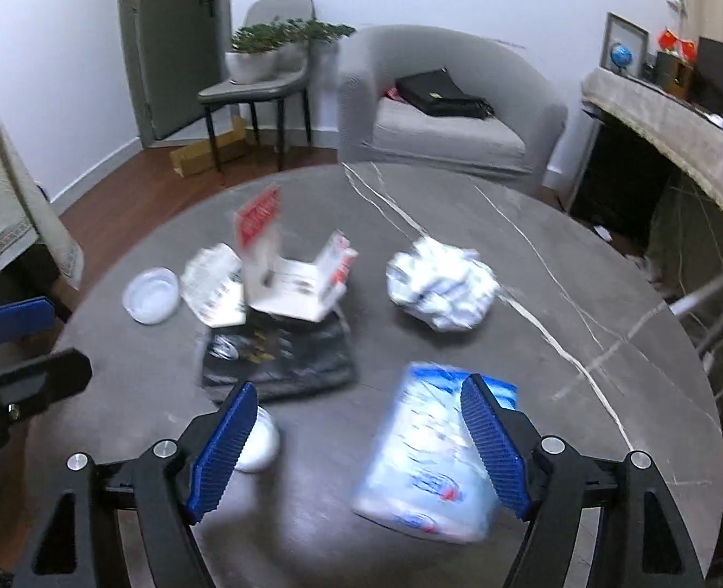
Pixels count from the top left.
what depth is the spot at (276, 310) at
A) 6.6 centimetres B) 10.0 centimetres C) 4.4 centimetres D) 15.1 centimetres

D

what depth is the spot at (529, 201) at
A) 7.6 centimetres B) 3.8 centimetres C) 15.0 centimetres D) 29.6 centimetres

D

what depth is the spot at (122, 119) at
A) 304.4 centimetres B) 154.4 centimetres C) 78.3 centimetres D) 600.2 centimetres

B

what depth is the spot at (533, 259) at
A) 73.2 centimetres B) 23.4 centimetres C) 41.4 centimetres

B

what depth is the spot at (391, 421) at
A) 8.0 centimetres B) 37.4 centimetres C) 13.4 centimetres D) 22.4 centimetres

C

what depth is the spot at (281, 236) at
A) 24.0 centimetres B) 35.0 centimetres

A

